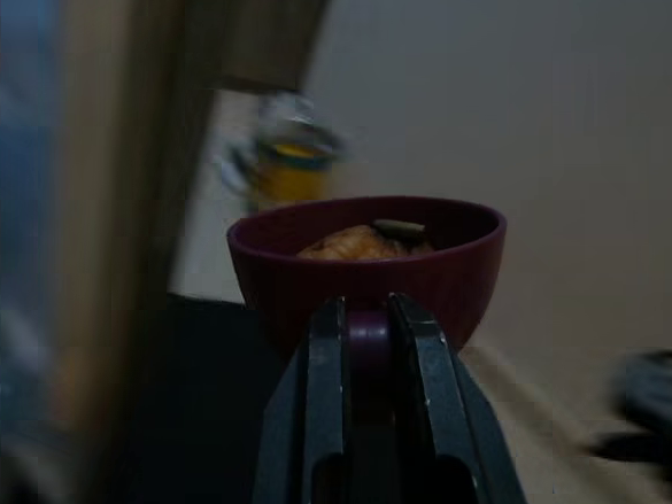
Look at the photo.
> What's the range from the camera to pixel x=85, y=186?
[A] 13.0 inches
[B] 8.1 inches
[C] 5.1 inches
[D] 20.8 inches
A
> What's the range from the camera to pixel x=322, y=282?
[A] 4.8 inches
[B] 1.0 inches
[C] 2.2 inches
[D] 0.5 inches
A
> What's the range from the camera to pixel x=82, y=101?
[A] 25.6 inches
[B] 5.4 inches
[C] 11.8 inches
C
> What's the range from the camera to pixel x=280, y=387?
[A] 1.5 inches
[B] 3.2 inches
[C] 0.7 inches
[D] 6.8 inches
B
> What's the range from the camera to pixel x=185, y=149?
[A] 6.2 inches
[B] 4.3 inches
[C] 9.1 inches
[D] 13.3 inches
D
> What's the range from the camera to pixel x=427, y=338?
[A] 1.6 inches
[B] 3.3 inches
B
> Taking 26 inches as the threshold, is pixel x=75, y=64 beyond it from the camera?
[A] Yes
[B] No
B
